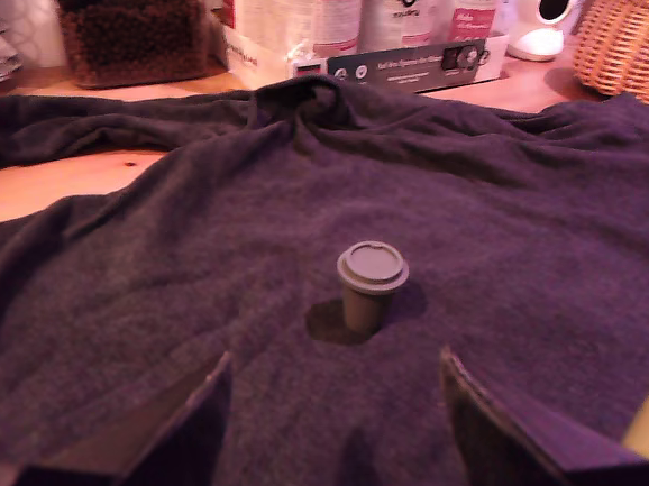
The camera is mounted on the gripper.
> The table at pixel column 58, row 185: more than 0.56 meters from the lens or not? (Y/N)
N
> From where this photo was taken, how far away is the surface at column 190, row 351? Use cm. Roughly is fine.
Depth: 24 centimeters.
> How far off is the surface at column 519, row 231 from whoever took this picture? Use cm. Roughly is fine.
That's 36 centimeters.
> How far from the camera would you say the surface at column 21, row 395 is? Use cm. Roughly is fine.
22 centimeters or so.
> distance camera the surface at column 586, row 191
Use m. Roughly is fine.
It's about 0.39 meters away.
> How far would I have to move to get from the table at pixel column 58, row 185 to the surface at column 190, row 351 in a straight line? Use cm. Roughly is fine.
I'd say 20 centimeters.
